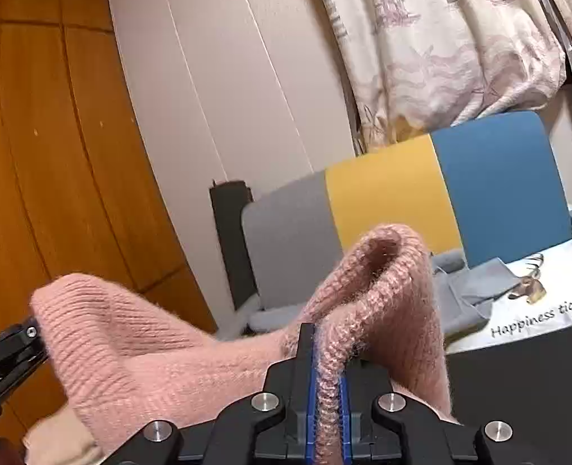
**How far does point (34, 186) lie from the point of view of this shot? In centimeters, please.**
Maybe 106.2 centimeters.

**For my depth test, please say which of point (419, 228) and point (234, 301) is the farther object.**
Point (234, 301) is further.

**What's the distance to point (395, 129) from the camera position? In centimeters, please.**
About 116.9 centimeters from the camera.

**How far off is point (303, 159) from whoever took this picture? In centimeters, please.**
Point (303, 159) sits about 142.1 centimeters away.

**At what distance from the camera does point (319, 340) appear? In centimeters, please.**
10.4 centimeters from the camera.

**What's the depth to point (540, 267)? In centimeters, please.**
74.3 centimeters, roughly.

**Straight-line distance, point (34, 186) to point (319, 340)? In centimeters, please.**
Best guess: 138.7 centimeters.

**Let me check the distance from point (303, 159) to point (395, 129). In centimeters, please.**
Around 41.1 centimeters.

